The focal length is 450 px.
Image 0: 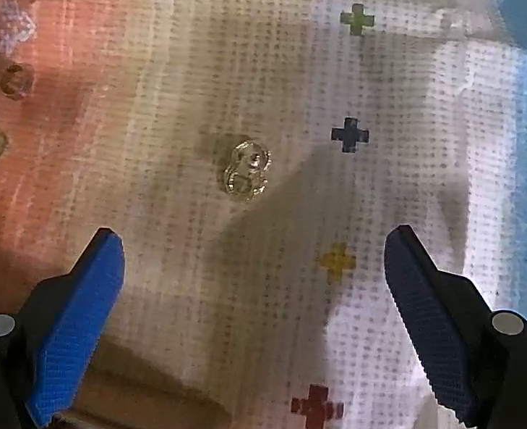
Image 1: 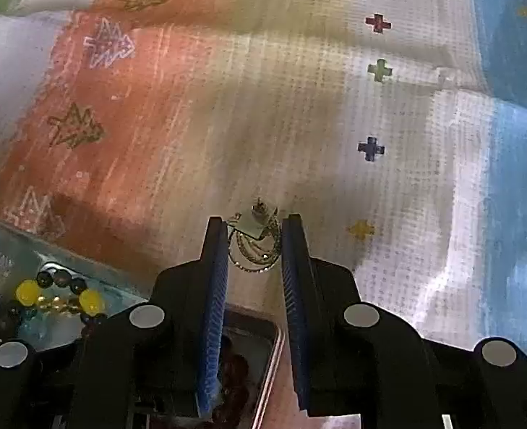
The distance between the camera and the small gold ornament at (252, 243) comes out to 250 millimeters.
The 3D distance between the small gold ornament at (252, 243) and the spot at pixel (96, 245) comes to 90 millimeters.
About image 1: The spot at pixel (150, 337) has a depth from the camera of 78 millimeters.
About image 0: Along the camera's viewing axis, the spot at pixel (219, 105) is 198 millimeters out.
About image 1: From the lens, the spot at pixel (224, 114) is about 278 millimeters away.
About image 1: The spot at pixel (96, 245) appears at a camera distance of 247 millimeters.
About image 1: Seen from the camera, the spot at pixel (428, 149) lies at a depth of 263 millimeters.
